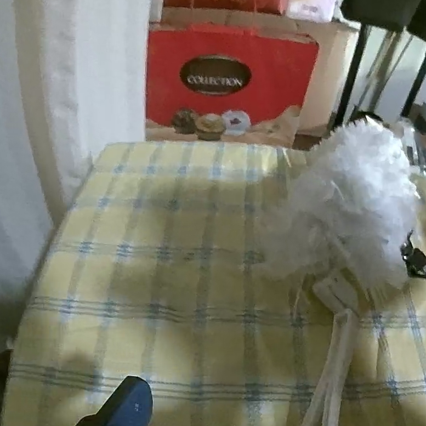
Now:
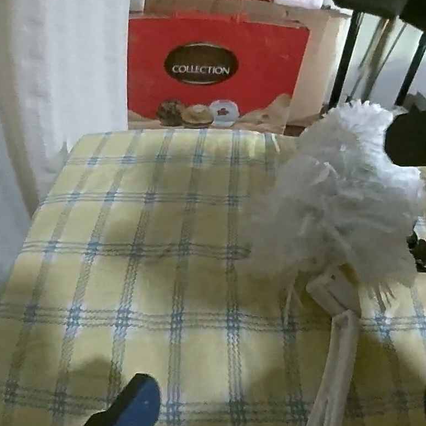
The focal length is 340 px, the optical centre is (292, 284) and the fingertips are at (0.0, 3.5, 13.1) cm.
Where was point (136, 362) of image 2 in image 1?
[165, 350]
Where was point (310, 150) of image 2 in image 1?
[318, 169]
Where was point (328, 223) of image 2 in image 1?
[332, 234]
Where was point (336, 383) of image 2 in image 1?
[335, 372]
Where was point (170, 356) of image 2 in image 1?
[195, 344]
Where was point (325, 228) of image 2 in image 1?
[330, 238]
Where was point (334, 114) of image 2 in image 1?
[340, 134]
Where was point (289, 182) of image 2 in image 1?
[301, 197]
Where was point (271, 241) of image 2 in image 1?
[283, 248]
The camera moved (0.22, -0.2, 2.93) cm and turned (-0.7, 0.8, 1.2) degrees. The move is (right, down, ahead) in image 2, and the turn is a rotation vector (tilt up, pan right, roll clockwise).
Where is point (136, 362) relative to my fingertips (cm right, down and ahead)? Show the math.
Same point in image 1: (165, 350)
Lens distortion: too large to triangulate
Depth ≈ 14.6 cm
Right of the camera ≈ -7.4 cm
Down from the camera ≈ 3.7 cm
Offset = (right, down, depth) − fingertips = (-7.4, 3.7, 14.6) − (0.0, 3.5, 13.1) = (-7.4, 0.2, 1.5) cm
Between the fingers? no
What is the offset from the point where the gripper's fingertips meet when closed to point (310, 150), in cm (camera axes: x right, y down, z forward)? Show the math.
Same point in image 1: (318, 169)
Lens distortion: too large to triangulate
Depth ≈ 18.3 cm
Right of the camera ≈ 1.0 cm
Down from the camera ≈ -7.7 cm
Offset = (right, down, depth) − fingertips = (1.0, -7.7, 18.3) − (0.0, 3.5, 13.1) = (1.0, -11.2, 5.2) cm
Between the fingers? no
